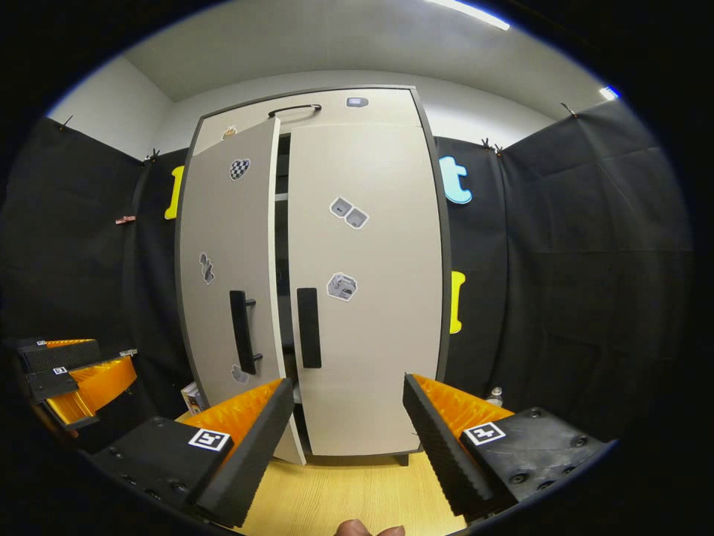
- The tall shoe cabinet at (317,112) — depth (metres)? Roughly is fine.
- 0.40 m
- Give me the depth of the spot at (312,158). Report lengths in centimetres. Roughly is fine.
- 37 cm
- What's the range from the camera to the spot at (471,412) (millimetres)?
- 83 mm
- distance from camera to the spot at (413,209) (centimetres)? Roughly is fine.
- 39 cm
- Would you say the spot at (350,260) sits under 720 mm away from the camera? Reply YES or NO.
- YES
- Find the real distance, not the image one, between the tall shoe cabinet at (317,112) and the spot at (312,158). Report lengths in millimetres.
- 157 mm
